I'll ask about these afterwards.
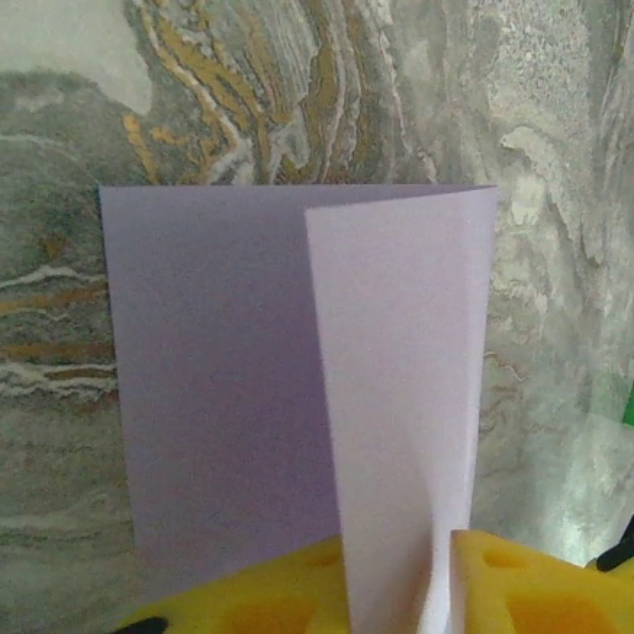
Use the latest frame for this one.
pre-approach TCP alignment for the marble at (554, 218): Right by 4.9 cm, up by 2.9 cm
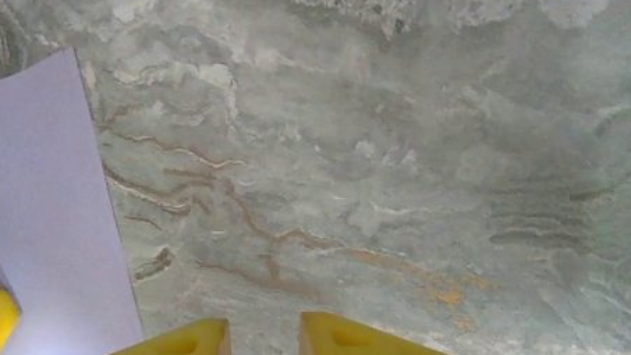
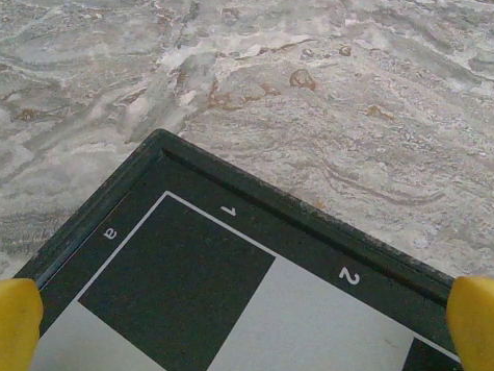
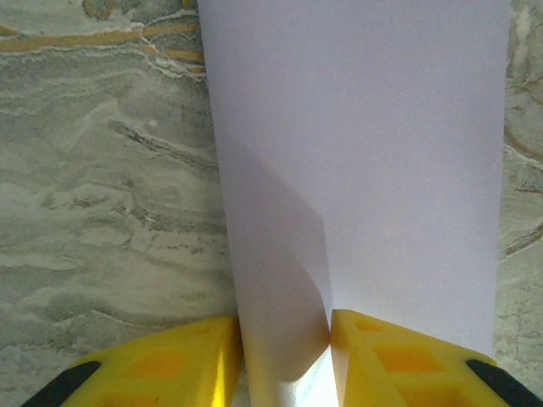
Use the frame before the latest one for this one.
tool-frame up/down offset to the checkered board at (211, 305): Down by 1.3 cm
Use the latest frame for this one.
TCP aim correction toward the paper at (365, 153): Right by 2.3 cm, up by 4.4 cm
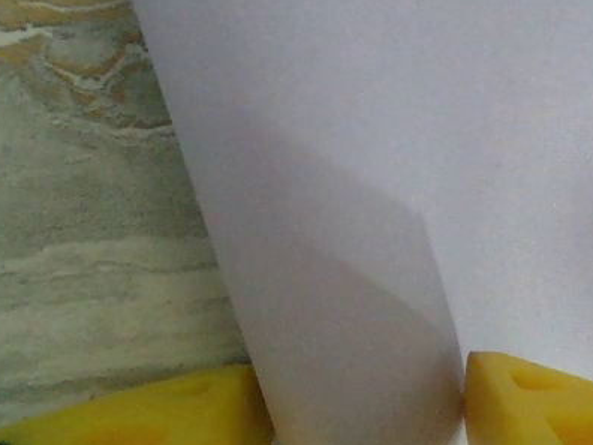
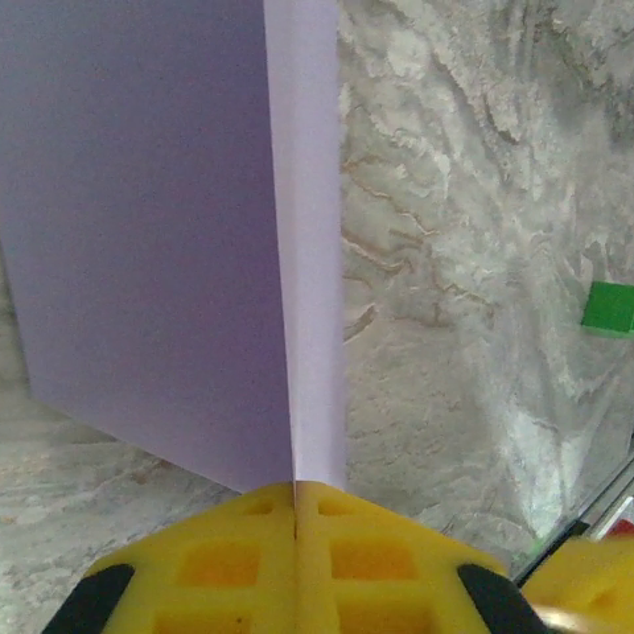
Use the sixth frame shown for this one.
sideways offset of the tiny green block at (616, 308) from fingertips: Right by 21.2 cm
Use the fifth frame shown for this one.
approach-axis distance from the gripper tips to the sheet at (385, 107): 1.3 cm
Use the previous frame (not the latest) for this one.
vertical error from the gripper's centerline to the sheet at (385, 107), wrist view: Up by 4.2 cm
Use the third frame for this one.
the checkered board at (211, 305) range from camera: 10.9 cm
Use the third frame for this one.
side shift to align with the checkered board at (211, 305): Left by 0.8 cm
